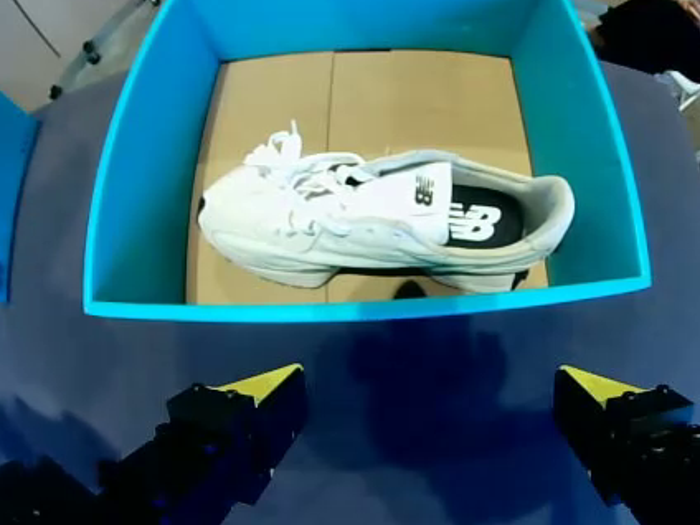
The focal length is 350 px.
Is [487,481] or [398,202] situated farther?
[487,481]

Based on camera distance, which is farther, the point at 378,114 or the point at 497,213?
the point at 378,114

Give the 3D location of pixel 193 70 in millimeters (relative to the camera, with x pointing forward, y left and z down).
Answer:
(301, 177, -193)

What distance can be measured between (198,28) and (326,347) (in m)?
0.35

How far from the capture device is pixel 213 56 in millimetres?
336

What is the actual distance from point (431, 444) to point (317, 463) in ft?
0.35

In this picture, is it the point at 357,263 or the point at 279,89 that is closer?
the point at 357,263

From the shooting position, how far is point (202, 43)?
302mm

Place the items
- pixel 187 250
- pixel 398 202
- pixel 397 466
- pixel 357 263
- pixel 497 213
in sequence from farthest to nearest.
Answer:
pixel 187 250 > pixel 397 466 > pixel 497 213 > pixel 357 263 > pixel 398 202

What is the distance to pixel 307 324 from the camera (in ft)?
1.01

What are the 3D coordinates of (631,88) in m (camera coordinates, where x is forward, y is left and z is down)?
(0.329, -0.388, -0.255)

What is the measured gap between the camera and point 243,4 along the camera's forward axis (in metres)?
0.27

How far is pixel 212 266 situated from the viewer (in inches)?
12.57

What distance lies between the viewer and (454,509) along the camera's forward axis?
0.889 ft

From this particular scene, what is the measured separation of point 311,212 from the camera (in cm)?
21.9

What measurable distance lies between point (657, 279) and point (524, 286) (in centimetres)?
18.8

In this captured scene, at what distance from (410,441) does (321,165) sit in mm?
246

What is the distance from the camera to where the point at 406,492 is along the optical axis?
0.28 m

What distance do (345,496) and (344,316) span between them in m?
0.23

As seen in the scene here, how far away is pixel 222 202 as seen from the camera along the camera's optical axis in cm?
25.9

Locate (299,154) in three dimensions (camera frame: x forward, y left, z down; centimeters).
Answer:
(23.0, 3.7, -7.3)

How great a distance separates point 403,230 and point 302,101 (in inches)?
8.79

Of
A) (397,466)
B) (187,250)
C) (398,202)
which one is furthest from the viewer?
(187,250)
